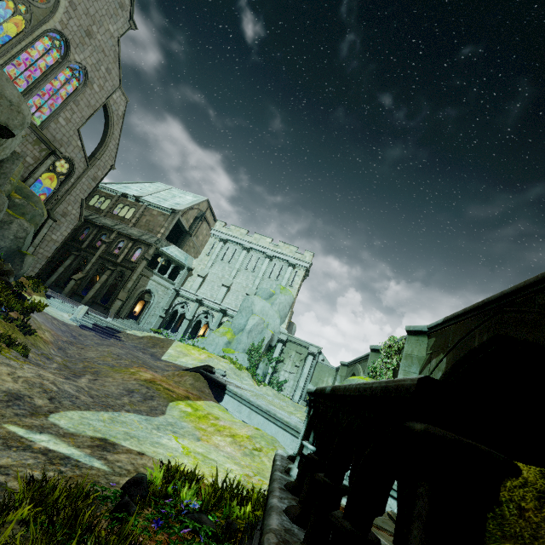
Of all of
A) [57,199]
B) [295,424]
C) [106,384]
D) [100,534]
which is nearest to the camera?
[100,534]

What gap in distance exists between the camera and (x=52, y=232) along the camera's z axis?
2548cm

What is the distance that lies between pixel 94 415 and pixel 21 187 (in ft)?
72.5

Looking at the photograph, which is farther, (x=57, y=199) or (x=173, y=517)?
(x=57, y=199)

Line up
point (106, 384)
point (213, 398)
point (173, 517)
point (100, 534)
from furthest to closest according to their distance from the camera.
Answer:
point (213, 398)
point (106, 384)
point (173, 517)
point (100, 534)

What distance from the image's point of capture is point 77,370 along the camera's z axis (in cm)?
1026

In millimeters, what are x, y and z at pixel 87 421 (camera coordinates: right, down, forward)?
(-3802, 3050, 5594)

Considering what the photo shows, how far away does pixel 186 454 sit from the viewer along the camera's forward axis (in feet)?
18.7

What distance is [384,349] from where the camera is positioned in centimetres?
1373

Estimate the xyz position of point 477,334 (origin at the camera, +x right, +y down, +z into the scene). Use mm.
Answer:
(5375, 1620, 7152)

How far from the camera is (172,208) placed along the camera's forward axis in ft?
112

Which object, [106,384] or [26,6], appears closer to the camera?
[106,384]

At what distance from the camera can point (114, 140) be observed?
92.6ft

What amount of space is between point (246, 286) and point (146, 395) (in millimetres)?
24194

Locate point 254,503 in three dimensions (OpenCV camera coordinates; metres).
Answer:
(-0.26, 3.29, 3.88)

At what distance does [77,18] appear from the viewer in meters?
21.6

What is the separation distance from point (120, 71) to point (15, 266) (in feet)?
67.3

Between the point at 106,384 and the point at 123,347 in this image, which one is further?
the point at 123,347

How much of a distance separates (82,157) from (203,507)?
31.4 metres

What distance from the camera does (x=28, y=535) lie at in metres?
2.26

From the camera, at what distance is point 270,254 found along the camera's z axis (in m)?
34.7

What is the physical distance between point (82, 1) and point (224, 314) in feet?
97.6

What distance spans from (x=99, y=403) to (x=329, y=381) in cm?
2521
